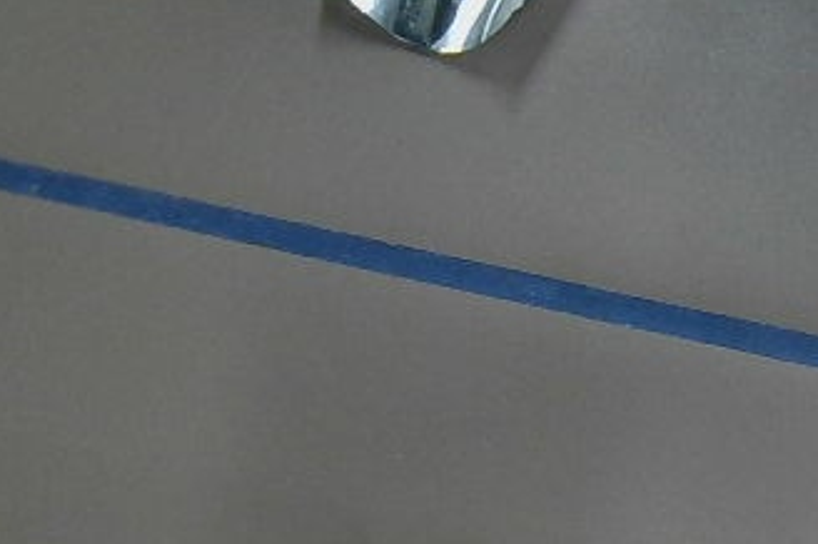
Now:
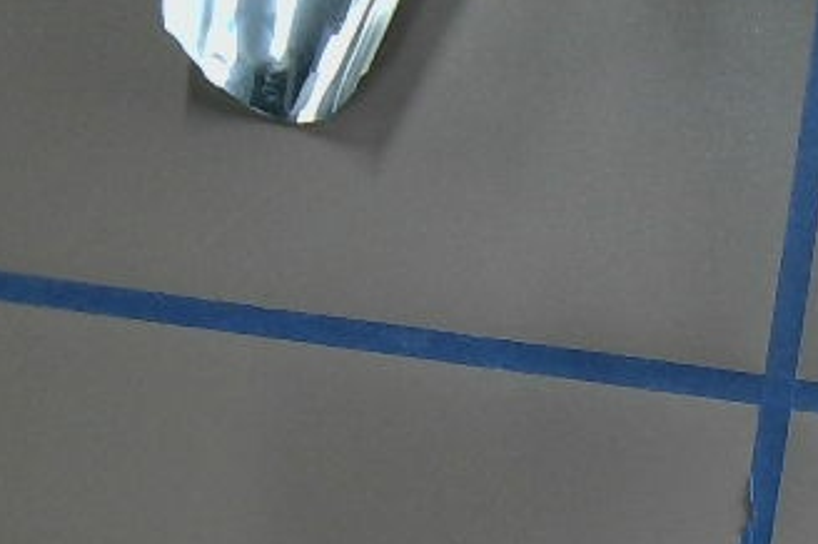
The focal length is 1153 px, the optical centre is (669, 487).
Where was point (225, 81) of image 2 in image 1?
[370, 7]
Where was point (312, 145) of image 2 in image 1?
[450, 78]
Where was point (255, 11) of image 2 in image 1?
out of view
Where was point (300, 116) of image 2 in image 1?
[444, 46]
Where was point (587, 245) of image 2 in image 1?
[726, 205]
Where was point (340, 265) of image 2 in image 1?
[470, 205]
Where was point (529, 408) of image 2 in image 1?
[656, 368]
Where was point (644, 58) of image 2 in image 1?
[800, 13]
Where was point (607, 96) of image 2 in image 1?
[758, 50]
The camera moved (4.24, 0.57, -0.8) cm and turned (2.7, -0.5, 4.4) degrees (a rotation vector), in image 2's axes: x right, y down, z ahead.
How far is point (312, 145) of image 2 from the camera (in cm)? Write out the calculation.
Same point in image 1: (450, 78)
Lens distortion: small
Without the rotation = (450, 78) rotated by (-2.7, 0.5, -4.4) degrees = (435, 156)
Parallax in x = 435 - 312 = 123 px
Pixels from centre = 435 - 669 = -234 px
Depth = (focal length * move right - pixels from centre * move ahead) / parallax = (1153 * 4.24 - (-234) * (-0.8)) / 123 = (4888.72 - 187.2) / 123 = 4701.52 / 123 = 38.2 cm
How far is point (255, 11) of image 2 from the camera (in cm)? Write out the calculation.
Same point in image 1: out of view, so can't triangulate
Depth by eye ~ 37.0 cm
